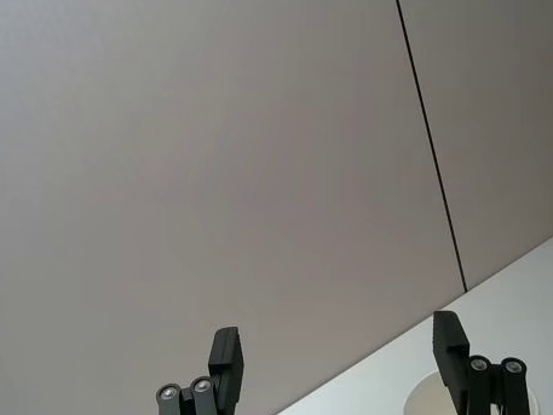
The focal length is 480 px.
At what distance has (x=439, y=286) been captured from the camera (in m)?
0.594

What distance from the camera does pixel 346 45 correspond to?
48.4 centimetres

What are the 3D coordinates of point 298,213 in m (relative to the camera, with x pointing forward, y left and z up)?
(0.499, -0.023, -0.006)

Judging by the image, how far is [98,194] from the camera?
0.420 meters

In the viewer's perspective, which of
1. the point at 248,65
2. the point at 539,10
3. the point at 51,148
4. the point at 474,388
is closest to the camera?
the point at 474,388

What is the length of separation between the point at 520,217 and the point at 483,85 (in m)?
0.196

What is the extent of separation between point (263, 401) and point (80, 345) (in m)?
0.197

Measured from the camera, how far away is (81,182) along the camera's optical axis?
0.413m

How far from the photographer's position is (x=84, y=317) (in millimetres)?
434

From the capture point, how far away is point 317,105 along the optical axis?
0.484 metres

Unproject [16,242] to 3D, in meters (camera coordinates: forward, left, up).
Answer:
(0.402, 0.208, -0.027)

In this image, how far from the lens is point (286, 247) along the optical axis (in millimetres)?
501

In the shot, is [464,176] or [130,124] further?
[464,176]

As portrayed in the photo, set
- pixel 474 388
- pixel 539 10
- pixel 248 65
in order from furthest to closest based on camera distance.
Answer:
pixel 539 10 → pixel 248 65 → pixel 474 388

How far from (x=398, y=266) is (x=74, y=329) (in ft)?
1.139

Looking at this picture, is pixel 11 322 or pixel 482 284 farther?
pixel 482 284

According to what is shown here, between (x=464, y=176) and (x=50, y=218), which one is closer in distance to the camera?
(x=50, y=218)

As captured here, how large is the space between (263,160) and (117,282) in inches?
6.81

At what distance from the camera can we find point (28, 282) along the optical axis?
1.348ft

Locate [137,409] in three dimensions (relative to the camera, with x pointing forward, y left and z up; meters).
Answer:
(0.467, 0.129, -0.188)

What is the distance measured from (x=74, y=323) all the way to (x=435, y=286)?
40.5 cm

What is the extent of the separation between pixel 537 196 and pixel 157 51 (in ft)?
1.744

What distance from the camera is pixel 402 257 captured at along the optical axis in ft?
1.848
